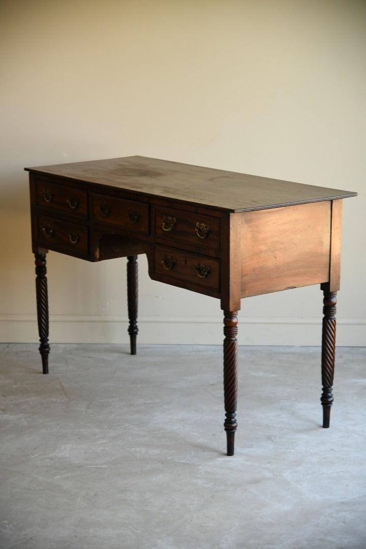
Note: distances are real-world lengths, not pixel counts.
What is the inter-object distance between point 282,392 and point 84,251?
1.16m

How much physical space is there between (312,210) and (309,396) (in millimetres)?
1105

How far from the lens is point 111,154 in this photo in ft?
14.8

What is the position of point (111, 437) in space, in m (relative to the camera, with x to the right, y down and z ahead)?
(-0.30, 0.68, 3.36)

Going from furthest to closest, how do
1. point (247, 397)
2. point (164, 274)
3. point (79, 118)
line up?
point (79, 118) → point (247, 397) → point (164, 274)

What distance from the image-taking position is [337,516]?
2709mm

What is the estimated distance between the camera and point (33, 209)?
3998 millimetres

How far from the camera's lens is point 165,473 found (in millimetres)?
3047

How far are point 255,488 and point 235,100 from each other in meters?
2.28

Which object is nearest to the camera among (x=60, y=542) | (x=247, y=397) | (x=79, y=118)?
(x=60, y=542)

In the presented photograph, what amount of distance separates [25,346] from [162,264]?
171 centimetres

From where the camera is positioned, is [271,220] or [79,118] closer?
[271,220]

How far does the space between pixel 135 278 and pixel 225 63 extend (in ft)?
4.16

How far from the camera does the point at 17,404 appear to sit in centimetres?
374

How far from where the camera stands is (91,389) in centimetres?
394

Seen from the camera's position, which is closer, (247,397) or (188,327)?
(247,397)

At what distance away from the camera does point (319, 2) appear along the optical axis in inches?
167

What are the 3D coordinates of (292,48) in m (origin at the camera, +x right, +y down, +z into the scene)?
(0.59, -1.22, 4.32)

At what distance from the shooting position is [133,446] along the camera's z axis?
328 centimetres

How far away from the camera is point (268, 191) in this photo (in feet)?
10.5

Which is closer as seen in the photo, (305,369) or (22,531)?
(22,531)

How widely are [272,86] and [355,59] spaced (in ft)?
1.51

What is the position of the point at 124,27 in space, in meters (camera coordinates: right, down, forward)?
(-0.32, -1.34, 4.36)
